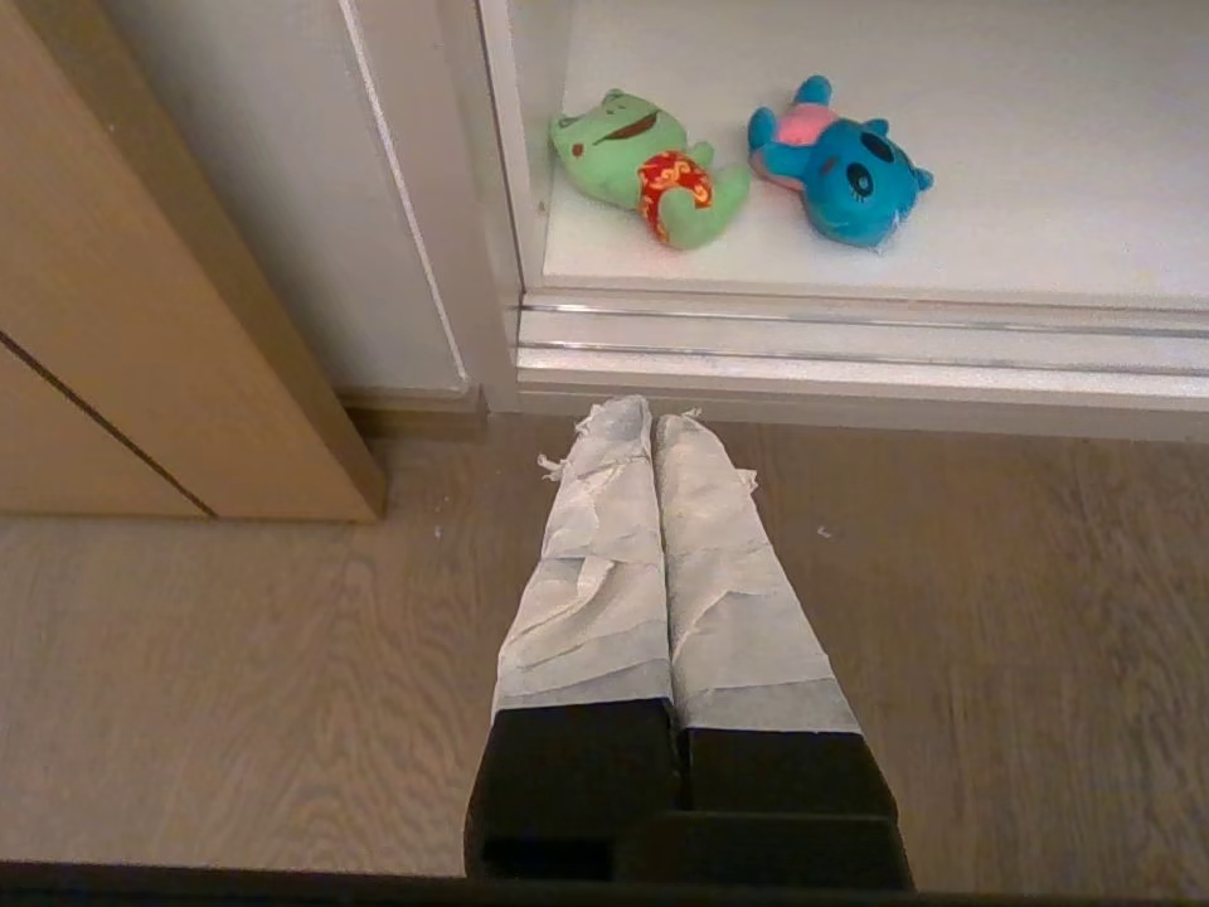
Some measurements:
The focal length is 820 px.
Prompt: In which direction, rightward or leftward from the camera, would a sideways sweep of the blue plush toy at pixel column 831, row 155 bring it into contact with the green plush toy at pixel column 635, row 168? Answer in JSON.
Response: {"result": "leftward"}

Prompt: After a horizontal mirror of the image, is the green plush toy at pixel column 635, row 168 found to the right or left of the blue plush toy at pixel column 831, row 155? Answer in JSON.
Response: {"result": "right"}

